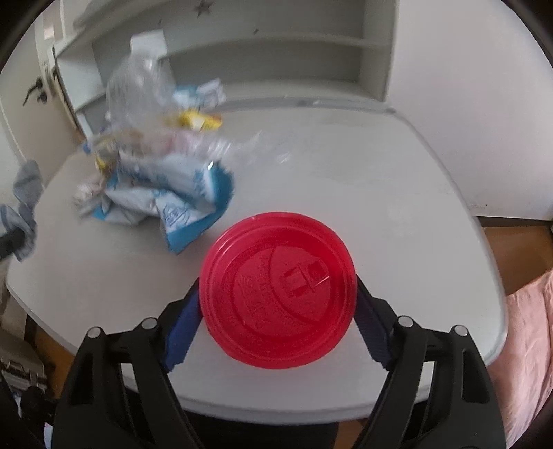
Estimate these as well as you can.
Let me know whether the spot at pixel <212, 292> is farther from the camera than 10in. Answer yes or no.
no
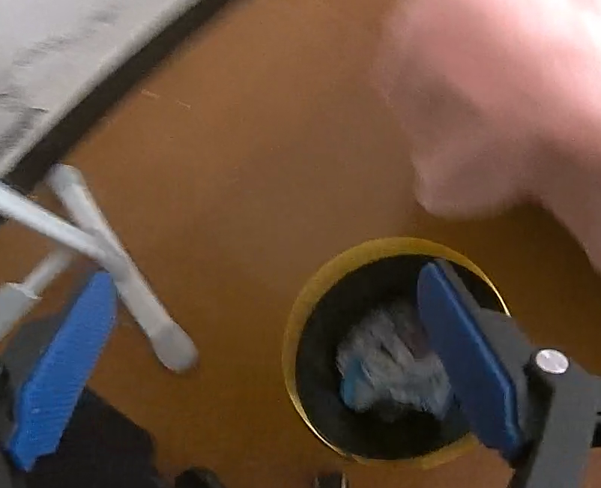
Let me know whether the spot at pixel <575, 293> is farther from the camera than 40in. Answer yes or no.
no
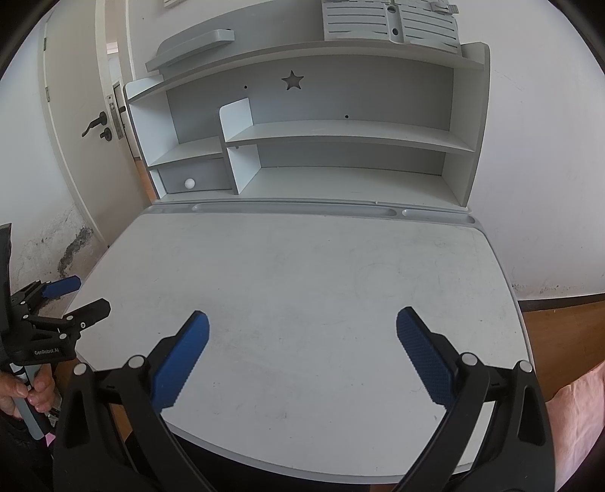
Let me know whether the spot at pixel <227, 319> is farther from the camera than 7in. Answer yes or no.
yes
